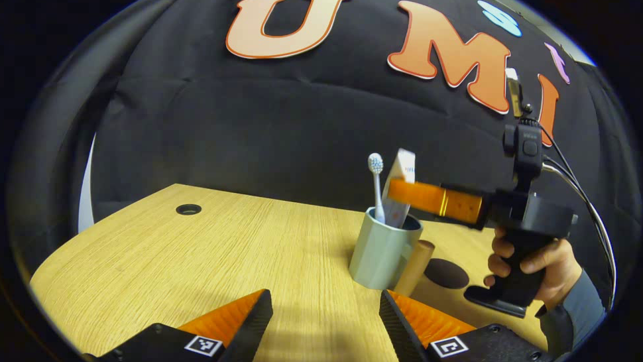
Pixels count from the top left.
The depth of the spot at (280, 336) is 6 in.
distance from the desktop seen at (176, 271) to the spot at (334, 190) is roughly 16 in
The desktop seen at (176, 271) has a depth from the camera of 8 in.
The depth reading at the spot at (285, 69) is 17 in.
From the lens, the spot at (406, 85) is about 16 in away.
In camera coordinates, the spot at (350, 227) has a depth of 17 in.
